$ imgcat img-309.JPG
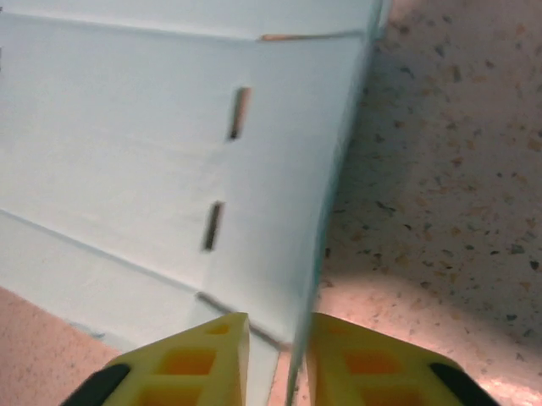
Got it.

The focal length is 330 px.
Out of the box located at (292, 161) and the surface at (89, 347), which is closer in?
the box located at (292, 161)
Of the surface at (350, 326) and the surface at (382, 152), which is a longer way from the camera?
the surface at (382, 152)
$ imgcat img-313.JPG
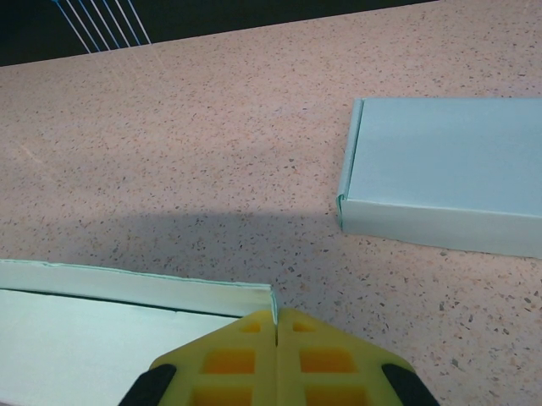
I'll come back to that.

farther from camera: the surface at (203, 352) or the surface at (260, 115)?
the surface at (260, 115)
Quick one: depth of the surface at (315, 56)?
0.385m
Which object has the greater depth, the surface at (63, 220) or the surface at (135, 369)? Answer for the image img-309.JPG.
the surface at (63, 220)
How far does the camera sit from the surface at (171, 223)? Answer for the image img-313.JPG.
0.285m
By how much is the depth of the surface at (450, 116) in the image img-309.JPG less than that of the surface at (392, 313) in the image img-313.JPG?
0.110m
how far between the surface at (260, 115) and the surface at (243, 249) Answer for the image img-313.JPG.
0.155m
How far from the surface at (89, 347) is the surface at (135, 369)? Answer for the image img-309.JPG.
0.180m
